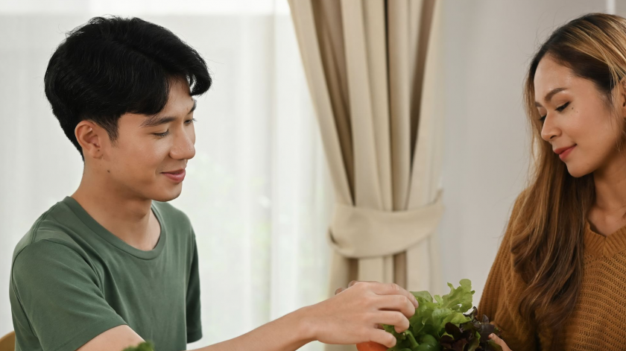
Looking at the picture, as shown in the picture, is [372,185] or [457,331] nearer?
[457,331]

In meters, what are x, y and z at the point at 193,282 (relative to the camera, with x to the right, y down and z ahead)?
(-0.31, 0.27, 2.07)

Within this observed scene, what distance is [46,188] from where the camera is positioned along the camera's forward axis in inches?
109

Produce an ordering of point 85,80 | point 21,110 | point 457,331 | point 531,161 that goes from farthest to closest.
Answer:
1. point 21,110
2. point 531,161
3. point 85,80
4. point 457,331

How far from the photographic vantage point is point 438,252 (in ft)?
9.61

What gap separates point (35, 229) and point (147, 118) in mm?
315

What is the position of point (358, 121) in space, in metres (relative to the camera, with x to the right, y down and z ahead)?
(0.16, -0.19, 2.83)

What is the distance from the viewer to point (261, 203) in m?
2.88

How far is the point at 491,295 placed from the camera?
1.94 meters

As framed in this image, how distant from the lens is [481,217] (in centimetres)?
306

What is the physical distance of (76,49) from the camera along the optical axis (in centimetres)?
166

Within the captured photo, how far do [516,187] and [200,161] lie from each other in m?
1.19

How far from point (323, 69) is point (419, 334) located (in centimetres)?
163

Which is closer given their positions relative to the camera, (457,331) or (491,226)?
(457,331)

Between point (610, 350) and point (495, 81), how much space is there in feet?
5.22

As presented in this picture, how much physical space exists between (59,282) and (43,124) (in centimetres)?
142

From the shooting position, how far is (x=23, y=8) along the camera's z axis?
2.77 m

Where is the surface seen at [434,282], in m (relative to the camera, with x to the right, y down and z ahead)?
(0.44, 0.39, 2.90)

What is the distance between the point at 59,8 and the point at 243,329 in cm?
127

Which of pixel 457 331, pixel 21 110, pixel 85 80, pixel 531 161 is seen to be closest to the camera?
pixel 457 331

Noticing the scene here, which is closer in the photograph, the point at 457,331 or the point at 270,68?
the point at 457,331

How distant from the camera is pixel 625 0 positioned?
10.1ft

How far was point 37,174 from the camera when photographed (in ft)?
9.09
